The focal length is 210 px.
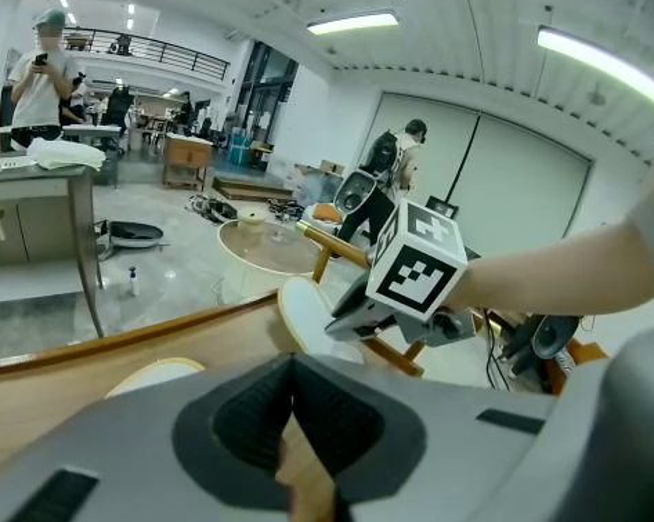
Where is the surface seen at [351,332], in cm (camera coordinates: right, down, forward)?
(3.2, 8.9, 25.8)

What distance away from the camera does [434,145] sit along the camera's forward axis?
2858 millimetres

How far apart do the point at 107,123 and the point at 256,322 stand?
3925 millimetres

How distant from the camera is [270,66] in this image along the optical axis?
13.896ft

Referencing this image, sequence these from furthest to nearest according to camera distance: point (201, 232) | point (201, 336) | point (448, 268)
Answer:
point (201, 232)
point (201, 336)
point (448, 268)

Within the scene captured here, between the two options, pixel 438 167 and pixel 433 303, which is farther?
pixel 438 167

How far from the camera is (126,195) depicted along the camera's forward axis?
167.1 centimetres

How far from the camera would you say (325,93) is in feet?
11.312

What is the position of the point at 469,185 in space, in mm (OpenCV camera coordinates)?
(2086, -1042, 2719)

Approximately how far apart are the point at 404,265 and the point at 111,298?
1.332 m

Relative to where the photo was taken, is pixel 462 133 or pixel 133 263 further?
pixel 462 133

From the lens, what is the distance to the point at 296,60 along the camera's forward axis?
262.9cm

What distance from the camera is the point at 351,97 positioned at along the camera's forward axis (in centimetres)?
322.1

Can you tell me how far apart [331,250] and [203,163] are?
296.3 cm

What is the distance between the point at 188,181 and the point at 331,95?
10.189 ft

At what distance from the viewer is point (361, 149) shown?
11.385 ft

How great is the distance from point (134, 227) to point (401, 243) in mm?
1804

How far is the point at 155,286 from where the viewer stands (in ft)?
3.183

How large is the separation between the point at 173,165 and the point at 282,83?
3.887 m

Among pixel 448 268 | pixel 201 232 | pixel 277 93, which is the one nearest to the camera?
pixel 448 268

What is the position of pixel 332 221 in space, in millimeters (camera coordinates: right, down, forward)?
(79, -511, 2699)

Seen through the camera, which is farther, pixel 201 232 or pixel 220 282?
pixel 201 232

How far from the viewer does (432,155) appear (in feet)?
9.561
